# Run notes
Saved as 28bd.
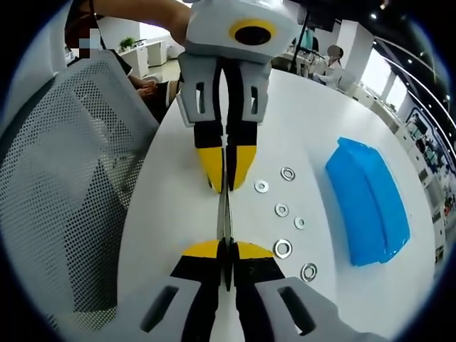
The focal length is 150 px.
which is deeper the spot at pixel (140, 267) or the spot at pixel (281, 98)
spot at pixel (281, 98)

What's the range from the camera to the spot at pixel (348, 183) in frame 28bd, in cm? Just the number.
14.4

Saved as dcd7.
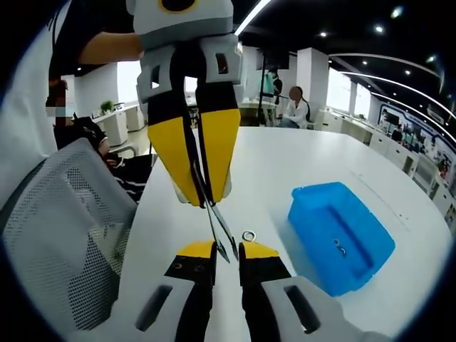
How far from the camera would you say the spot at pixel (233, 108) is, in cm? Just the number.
7.2

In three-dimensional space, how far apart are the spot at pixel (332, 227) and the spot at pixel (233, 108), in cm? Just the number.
24.3

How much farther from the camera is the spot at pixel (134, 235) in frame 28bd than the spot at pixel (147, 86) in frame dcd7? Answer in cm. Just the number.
3.9

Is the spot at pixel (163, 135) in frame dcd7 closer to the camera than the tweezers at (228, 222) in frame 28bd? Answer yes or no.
Yes.

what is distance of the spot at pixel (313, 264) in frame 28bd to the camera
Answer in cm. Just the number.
11.3

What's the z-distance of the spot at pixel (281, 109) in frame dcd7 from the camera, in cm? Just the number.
212.3

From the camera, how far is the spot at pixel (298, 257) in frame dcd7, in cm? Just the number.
16.2

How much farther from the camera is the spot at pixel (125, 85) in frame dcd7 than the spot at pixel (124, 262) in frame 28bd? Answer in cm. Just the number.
301.9

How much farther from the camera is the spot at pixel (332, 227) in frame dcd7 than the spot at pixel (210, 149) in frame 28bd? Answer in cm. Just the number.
7.4

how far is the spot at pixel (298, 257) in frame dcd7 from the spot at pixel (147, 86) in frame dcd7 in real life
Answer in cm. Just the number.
23.7

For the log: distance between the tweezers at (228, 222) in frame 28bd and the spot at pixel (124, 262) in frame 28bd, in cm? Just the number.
10.8

